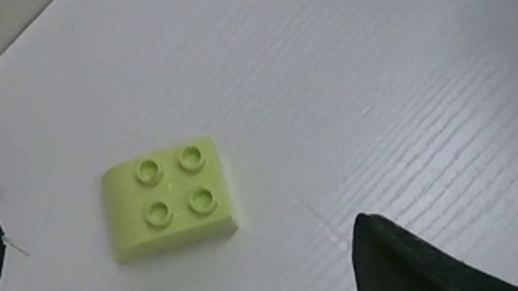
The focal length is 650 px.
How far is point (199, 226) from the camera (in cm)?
22.3
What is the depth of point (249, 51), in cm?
26.0
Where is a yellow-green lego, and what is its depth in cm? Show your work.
Location: (168, 203)
Opposite edges: (107, 213), (225, 183)
Span in pixels = sqrt((225 - 107)^2 + (213 - 183)^2) = 122 px
True span: about 4.5 cm
Distance = focal length * true span / span in pixels = 650 * 4.5 / 122 = 24.0 cm
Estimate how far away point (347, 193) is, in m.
0.234
